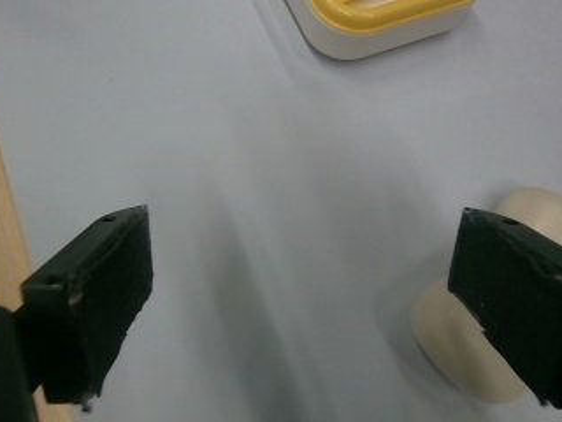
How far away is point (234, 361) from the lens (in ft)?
0.528

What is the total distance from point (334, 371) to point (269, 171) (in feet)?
0.312

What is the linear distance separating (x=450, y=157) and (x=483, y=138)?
0.077 feet

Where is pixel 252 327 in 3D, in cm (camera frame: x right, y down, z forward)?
(-1.3, 5.1, 16.6)

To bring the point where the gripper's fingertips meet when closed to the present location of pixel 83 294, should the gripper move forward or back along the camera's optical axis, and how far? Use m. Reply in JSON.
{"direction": "back", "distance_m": 0.057}

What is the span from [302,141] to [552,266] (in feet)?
0.449

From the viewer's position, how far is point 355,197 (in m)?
0.188

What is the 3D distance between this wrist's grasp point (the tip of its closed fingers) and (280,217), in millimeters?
68

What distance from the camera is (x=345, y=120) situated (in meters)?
0.199

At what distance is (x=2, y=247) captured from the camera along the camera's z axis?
0.162 metres

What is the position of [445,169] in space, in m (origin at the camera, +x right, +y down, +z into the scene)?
(0.083, -0.021, 0.198)

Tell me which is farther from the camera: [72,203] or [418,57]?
[418,57]

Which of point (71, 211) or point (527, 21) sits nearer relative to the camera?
point (71, 211)

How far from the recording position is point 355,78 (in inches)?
8.15

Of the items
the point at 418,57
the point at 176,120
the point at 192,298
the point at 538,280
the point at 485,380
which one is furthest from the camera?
the point at 418,57

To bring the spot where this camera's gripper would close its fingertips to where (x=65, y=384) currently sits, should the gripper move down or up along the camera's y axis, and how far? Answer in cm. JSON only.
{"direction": "down", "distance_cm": 2.0}

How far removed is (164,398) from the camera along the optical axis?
0.504 ft

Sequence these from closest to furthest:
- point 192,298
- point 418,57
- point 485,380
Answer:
point 485,380 → point 192,298 → point 418,57

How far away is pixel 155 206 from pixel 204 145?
3.8cm

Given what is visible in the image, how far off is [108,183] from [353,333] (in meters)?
0.132

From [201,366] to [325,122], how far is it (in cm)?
13.0

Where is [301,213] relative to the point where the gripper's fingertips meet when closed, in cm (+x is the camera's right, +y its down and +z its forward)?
(0.6, -0.5, 7.0)

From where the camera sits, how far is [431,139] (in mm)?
202

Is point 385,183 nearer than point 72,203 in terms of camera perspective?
No

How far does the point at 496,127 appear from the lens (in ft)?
0.685

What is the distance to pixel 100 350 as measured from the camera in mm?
62

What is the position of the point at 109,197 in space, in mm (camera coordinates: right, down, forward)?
(-80, -6, 174)
